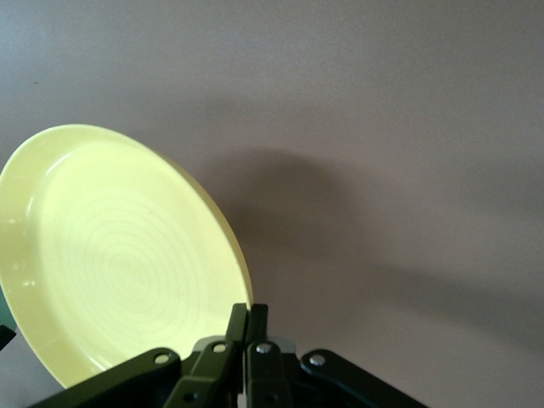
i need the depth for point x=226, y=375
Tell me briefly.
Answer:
103 millimetres.
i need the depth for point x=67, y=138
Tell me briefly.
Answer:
175 millimetres.
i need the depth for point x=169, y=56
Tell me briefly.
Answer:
276 millimetres.
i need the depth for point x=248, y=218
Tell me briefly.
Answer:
285 millimetres.
